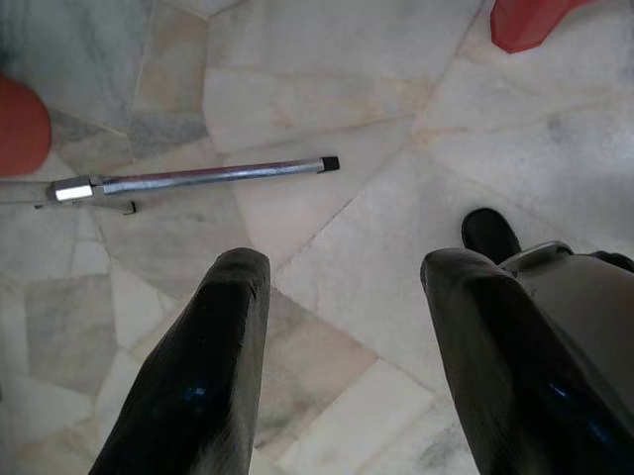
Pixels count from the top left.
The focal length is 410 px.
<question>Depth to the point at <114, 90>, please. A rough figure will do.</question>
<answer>Approximately 75 centimetres.</answer>
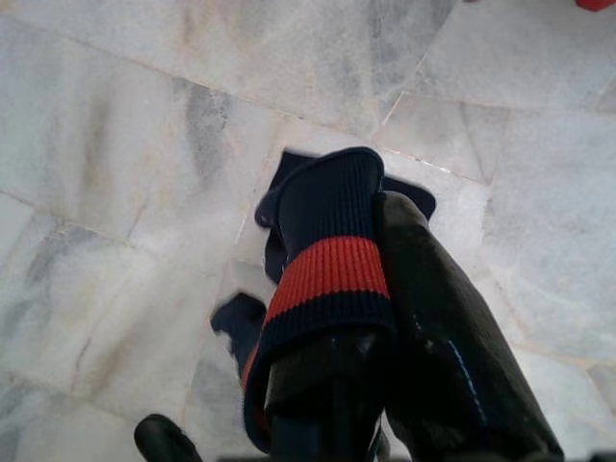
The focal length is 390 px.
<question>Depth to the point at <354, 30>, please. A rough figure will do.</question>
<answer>Approximately 69 centimetres.</answer>
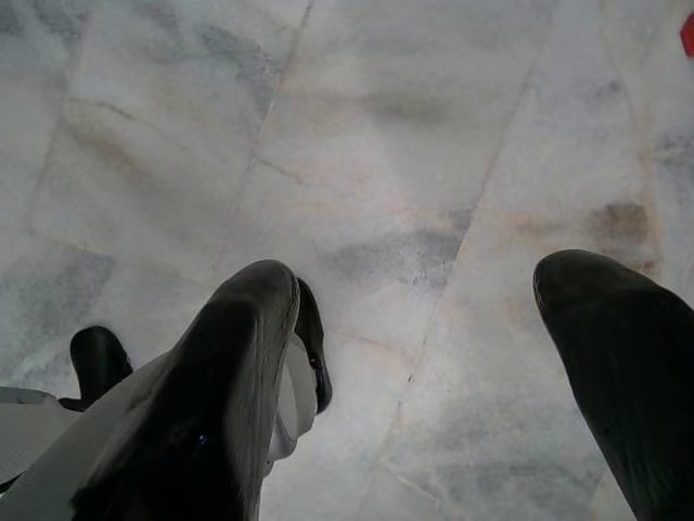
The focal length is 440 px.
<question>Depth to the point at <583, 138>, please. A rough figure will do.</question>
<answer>Approximately 61 centimetres.</answer>
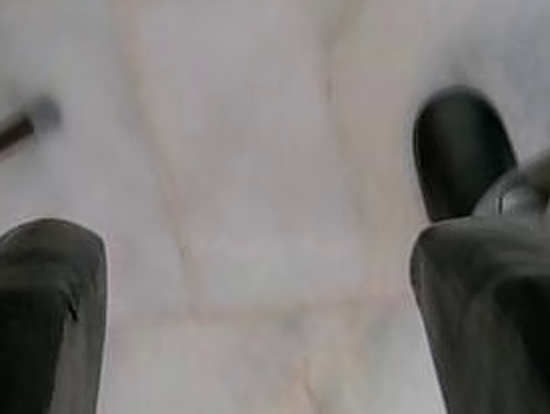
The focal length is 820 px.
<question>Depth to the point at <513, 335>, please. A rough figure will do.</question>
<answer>Approximately 7 centimetres.</answer>
